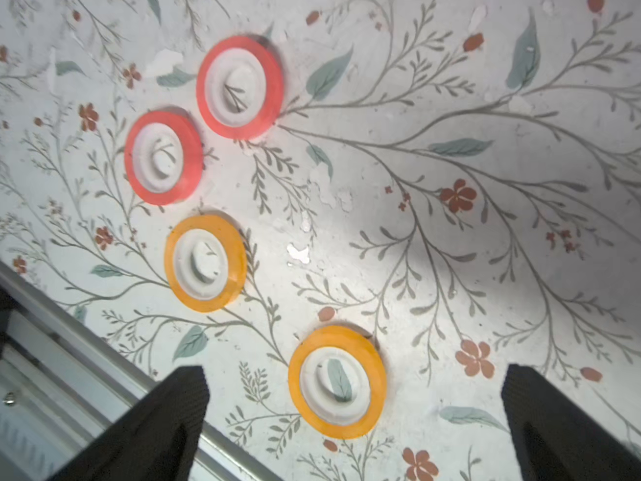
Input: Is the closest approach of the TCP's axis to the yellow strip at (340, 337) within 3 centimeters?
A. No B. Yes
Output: A
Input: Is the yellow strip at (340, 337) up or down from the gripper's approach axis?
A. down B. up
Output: A
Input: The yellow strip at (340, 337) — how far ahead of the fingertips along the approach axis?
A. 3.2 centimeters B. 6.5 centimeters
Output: B
